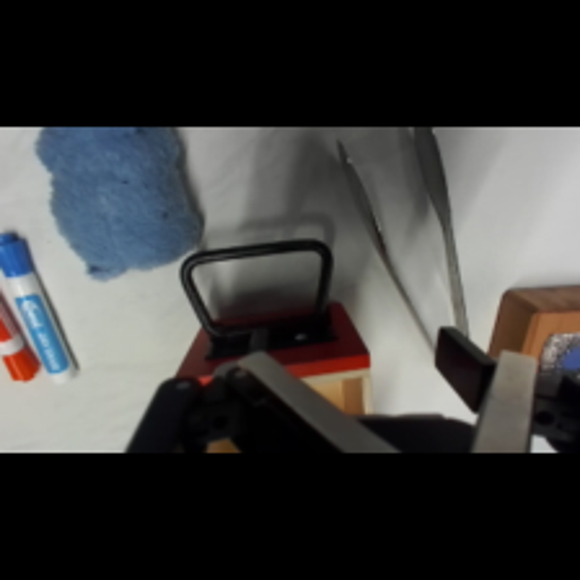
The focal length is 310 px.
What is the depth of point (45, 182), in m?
0.21
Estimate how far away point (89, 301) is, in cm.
24.8
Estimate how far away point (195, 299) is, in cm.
21.1
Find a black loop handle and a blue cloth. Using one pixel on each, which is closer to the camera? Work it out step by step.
Black loop handle: at (242, 252), depth ≈ 20.5 cm
Blue cloth: at (122, 203), depth ≈ 17.4 cm
Compare the depths: 17.4 < 20.5
Closer to the camera: blue cloth
